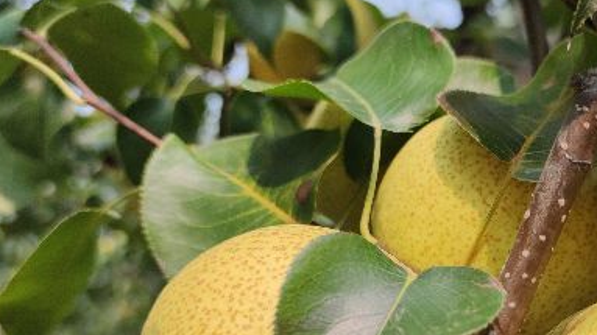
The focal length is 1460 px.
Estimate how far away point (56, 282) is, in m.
0.40
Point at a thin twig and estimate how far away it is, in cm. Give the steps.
Pixel: (88, 89)
Opposite edges: (24, 31), (159, 147)
Apparent size = √((159 - 24)² + (147 - 31)²) = 178 px
True size ≈ 5.1 cm
Distance = focal length × true size / apparent size = 1460 × 5.1 / 178 = 41.8 cm
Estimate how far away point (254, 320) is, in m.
0.30
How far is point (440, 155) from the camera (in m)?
0.33
